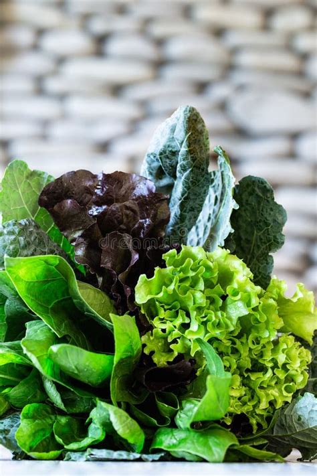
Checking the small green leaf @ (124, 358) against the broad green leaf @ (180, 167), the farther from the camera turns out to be the broad green leaf.
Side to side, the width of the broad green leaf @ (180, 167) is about 6 cm.
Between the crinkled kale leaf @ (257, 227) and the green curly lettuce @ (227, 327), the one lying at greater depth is the crinkled kale leaf.
